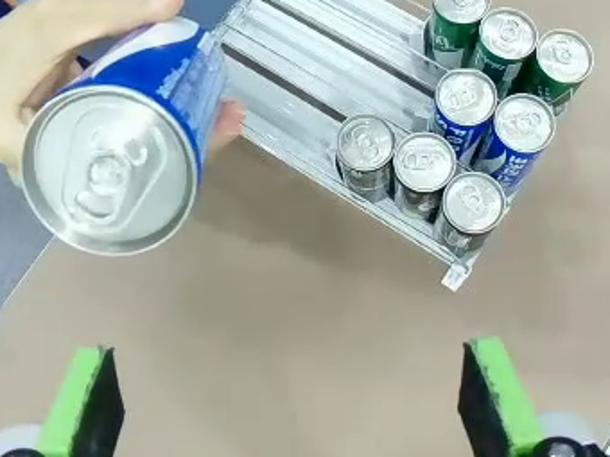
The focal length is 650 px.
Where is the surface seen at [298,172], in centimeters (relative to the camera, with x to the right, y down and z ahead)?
(-0.6, -5.7, 66.2)

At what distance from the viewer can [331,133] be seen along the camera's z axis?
2.172 feet

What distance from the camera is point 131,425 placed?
630 millimetres

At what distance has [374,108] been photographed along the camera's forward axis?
661 mm

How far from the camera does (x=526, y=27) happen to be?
519 mm

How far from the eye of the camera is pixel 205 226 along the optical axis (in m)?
0.664

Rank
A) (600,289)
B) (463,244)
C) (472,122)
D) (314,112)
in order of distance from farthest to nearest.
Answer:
(314,112) → (600,289) → (463,244) → (472,122)

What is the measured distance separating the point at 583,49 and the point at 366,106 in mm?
237

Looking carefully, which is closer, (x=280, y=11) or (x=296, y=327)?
(x=296, y=327)

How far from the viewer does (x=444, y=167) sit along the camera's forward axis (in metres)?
0.518

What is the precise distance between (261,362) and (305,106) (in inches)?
10.56

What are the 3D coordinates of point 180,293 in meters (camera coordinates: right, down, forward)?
(-0.127, 0.067, 0.653)

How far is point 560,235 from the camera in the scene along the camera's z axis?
621 mm

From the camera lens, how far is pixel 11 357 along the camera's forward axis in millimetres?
658

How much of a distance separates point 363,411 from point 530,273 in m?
0.212

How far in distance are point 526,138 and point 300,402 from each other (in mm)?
325

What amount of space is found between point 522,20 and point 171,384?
0.483 m

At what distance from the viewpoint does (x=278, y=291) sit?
2.109 ft

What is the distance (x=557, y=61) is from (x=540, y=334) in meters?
0.264

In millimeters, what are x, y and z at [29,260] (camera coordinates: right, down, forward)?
(-727, 98, 1610)

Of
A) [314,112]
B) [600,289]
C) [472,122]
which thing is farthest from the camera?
[314,112]

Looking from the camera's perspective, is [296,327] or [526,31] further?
[296,327]
